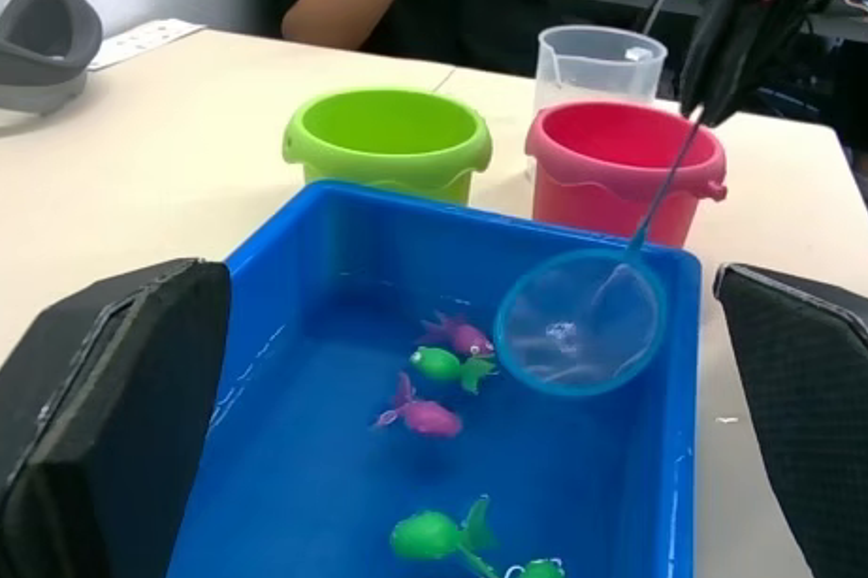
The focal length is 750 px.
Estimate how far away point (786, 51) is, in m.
0.303
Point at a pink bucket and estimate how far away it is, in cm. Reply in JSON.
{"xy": [595, 174], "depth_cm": 37.3}
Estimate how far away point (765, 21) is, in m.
0.295
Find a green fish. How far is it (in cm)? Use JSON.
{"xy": [441, 366], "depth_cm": 33.6}
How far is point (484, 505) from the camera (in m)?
0.279
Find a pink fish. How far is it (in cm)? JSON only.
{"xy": [428, 418], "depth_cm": 30.8}
